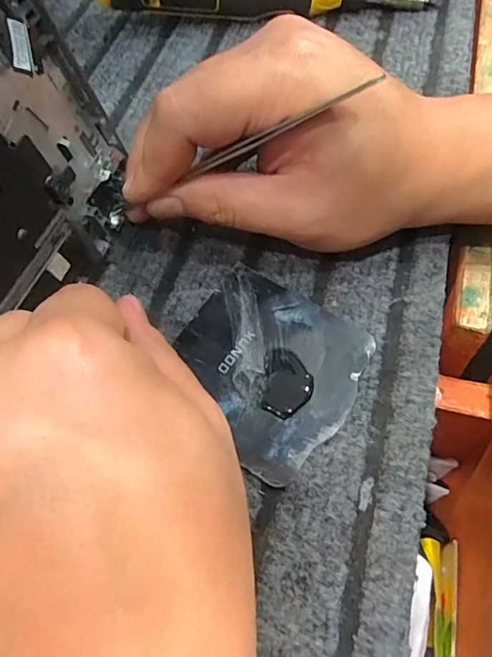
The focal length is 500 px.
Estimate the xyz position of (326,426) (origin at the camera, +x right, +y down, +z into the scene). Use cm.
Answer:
(3.2, 3.9, 19.8)

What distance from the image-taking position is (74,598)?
102 millimetres

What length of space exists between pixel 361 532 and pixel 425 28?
1.043ft

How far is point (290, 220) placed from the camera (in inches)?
7.98

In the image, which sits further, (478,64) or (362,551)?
(478,64)

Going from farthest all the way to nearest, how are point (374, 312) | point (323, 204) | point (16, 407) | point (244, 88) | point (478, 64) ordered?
point (478, 64) > point (374, 312) > point (323, 204) > point (244, 88) > point (16, 407)

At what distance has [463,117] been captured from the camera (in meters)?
0.214

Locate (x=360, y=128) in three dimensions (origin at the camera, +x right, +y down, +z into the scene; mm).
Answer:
(42, -73, 182)

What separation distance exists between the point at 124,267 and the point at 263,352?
8.3 cm

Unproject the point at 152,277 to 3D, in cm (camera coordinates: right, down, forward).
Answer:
(-4.5, -2.4, 23.7)

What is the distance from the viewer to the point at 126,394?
0.114m

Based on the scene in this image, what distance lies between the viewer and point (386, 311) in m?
0.224

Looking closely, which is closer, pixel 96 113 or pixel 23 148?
pixel 23 148

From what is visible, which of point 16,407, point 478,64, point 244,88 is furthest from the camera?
point 478,64

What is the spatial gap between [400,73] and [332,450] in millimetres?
242

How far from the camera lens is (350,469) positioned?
19.1cm

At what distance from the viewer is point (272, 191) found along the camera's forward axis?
0.201m

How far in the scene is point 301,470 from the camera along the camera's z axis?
0.626 ft

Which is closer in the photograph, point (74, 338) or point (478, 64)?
point (74, 338)

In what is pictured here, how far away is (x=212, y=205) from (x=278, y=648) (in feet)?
0.540

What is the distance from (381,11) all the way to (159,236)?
23.3 centimetres

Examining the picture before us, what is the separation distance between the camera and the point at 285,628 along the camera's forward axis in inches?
6.56

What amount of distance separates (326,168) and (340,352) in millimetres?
76
